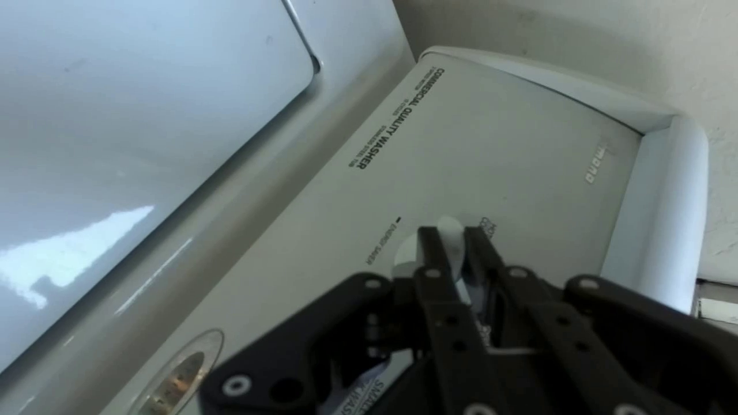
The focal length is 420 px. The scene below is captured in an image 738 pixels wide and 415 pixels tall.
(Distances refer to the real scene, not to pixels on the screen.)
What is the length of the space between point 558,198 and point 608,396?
161 millimetres

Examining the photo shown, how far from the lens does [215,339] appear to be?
170 mm

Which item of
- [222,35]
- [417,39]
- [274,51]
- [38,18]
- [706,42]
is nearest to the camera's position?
[38,18]

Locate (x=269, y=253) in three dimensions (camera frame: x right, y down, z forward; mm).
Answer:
(-47, 21, 195)

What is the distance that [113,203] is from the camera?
175mm

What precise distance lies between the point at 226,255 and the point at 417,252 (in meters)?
0.106

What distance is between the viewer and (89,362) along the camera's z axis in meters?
0.174

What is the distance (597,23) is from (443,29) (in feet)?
0.387

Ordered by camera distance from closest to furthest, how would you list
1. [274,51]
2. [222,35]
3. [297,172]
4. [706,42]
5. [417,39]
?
[222,35], [274,51], [297,172], [706,42], [417,39]

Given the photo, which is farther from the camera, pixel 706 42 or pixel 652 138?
pixel 706 42

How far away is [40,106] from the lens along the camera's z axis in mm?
151

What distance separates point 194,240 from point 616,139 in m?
0.238

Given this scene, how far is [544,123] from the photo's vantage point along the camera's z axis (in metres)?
0.247

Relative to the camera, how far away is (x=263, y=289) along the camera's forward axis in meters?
0.184

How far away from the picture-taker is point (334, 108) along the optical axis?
0.867 feet

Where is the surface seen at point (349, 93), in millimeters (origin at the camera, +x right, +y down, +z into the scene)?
(-15, -75, 272)

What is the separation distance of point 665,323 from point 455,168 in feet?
0.438

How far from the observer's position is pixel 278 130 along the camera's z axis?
0.237 m

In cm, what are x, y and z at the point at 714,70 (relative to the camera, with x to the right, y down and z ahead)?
(22.5, -9.1, 27.9)

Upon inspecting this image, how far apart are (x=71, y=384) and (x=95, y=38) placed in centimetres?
13.6

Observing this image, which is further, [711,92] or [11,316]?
[711,92]

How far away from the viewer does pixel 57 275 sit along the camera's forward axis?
164mm
